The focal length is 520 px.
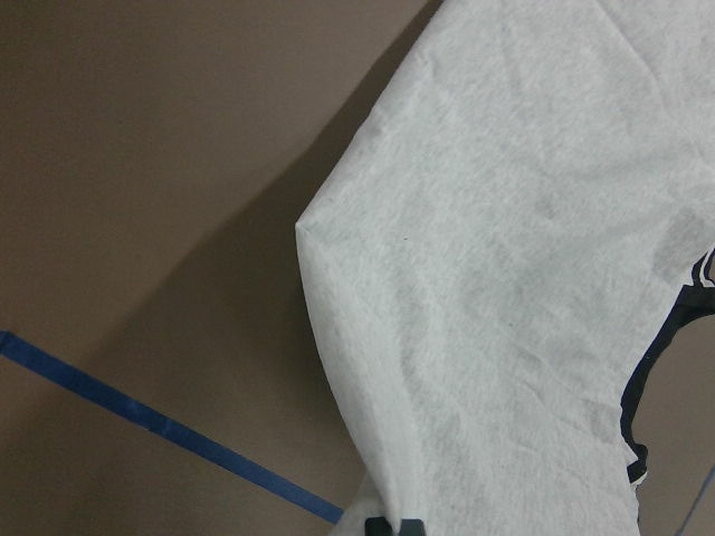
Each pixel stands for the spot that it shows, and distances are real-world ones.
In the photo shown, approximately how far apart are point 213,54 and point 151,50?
0.094 ft

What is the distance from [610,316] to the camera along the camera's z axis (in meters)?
0.372

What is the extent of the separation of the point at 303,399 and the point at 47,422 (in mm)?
126

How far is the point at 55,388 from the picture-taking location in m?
0.235

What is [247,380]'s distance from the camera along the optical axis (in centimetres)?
28.0

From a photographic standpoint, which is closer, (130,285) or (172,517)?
(130,285)

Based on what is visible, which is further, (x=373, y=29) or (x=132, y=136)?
(x=373, y=29)

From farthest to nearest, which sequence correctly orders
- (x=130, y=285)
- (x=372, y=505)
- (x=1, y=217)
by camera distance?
(x=130, y=285) → (x=1, y=217) → (x=372, y=505)

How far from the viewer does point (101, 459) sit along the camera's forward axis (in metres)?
0.250

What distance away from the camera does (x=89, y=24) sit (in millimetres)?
225

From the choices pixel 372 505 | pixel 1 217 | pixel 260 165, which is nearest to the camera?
pixel 372 505

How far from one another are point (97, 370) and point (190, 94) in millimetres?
138

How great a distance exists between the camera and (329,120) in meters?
0.280

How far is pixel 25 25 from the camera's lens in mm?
214

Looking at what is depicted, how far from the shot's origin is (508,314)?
32.0 centimetres

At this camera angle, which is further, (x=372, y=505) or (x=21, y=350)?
(x=21, y=350)

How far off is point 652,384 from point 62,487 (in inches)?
18.07

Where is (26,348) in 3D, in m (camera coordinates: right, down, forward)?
(-0.146, 0.035, 0.228)

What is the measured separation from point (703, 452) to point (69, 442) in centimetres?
58.8

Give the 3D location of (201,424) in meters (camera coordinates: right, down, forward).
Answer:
(-0.082, 0.081, 0.271)

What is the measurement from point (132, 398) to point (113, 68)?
0.154 meters

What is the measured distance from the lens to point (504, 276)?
1.027ft

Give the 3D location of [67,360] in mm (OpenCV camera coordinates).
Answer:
(-133, 41, 237)
